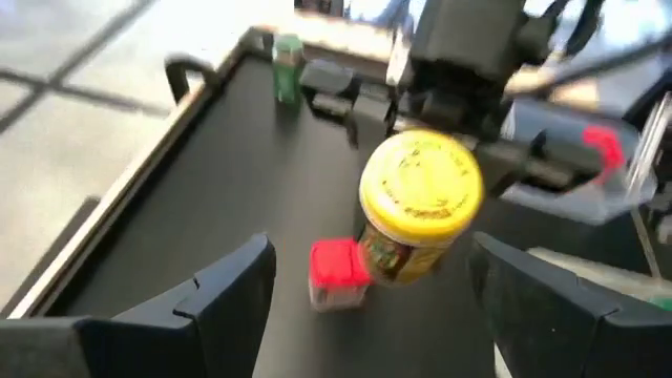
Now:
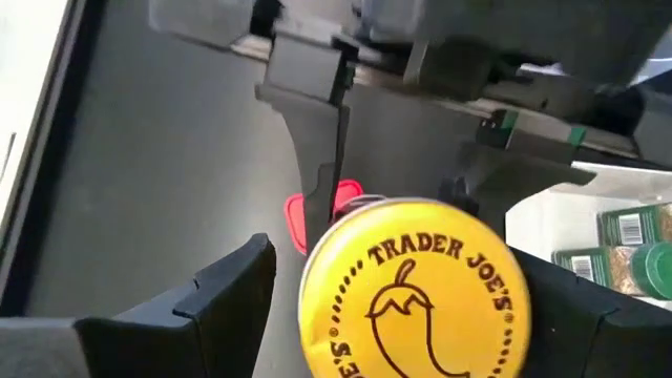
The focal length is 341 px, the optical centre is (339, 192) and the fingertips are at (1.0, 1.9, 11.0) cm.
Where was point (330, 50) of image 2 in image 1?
[385, 102]
